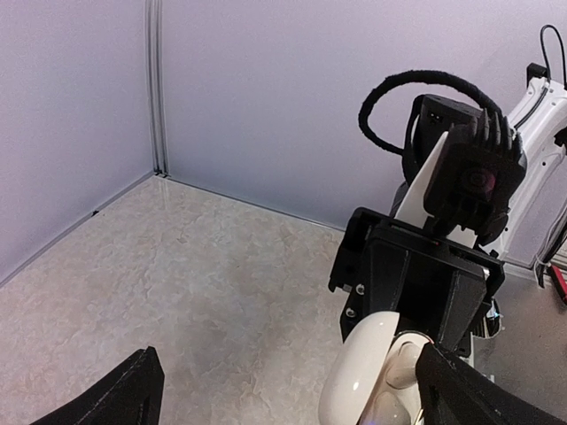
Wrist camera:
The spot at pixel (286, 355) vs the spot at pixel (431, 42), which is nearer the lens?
The spot at pixel (286, 355)

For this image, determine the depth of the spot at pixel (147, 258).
Approximately 530 mm

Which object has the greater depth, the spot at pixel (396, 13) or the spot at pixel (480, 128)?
The spot at pixel (396, 13)

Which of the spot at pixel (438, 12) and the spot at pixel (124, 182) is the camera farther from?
The spot at pixel (124, 182)

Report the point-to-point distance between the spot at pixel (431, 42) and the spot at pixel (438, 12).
Approximately 60 mm

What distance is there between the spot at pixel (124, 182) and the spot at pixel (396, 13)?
Approximately 739 mm

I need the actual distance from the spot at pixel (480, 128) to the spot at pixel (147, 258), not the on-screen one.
Approximately 550 mm

